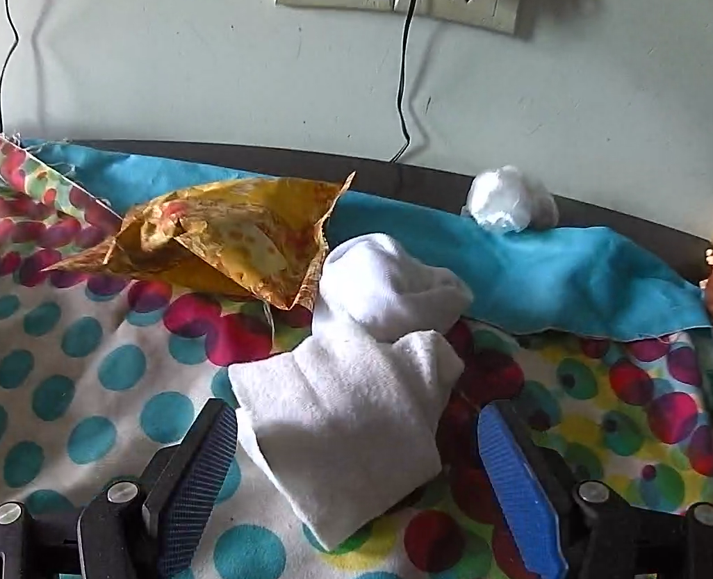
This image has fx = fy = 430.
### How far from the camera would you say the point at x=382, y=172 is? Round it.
The depth is 0.32 meters.

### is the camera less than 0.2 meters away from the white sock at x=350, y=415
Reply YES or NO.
YES

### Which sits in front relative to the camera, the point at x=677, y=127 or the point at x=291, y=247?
Should be the point at x=291, y=247.

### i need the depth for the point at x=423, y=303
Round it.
It's about 0.15 meters away.

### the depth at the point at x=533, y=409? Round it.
Looks like 0.17 meters.

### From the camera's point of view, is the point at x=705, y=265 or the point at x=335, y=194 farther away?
The point at x=705, y=265 sits farther back.

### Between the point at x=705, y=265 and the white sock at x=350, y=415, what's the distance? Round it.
approx 0.35 meters

